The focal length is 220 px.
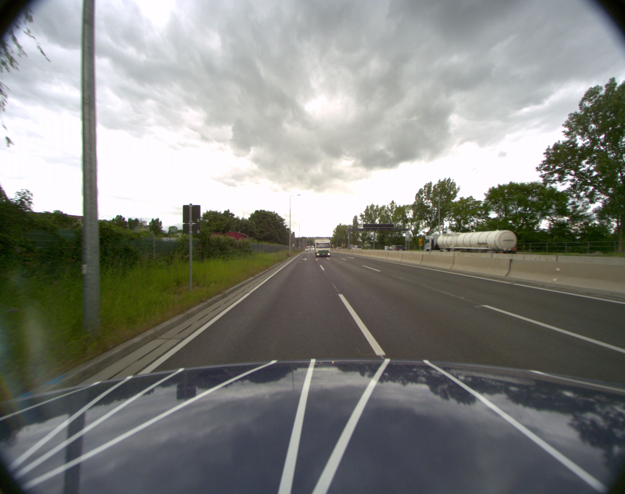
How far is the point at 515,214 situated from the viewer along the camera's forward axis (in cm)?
3248

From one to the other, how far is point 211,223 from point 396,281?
52754 millimetres

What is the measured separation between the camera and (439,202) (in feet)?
159

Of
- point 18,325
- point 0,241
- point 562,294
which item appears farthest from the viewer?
point 562,294

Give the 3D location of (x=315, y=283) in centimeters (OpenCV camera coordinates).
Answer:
(7, 153, 1002)

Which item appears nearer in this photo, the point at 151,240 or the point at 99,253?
the point at 99,253

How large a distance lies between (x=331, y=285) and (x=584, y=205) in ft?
122

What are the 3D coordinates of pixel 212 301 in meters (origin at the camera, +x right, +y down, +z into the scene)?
(-3.09, 1.58, 6.70)

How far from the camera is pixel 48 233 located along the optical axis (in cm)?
643

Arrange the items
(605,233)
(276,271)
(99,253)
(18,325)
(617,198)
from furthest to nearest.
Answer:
1. (605,233)
2. (617,198)
3. (276,271)
4. (99,253)
5. (18,325)

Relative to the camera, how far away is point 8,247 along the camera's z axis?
18.0 ft

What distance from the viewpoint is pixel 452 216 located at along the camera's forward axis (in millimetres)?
49632

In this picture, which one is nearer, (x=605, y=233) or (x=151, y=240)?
(x=151, y=240)

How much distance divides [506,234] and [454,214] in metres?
25.7

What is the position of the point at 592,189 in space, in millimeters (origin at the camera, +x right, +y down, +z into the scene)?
(32888, -7035, 25932)

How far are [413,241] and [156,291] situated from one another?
68180mm

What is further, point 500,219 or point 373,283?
point 500,219

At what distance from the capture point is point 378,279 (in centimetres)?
1031

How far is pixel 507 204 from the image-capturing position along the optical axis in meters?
33.2

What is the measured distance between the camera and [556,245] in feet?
96.4

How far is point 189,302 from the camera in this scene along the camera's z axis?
6.09m

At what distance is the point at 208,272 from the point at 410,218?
70116 millimetres

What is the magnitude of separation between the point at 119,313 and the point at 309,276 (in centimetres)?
938
